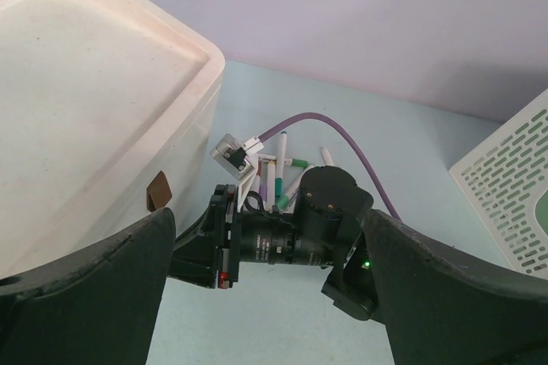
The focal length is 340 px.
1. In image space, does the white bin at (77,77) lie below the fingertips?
no
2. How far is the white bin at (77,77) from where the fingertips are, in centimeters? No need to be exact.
21
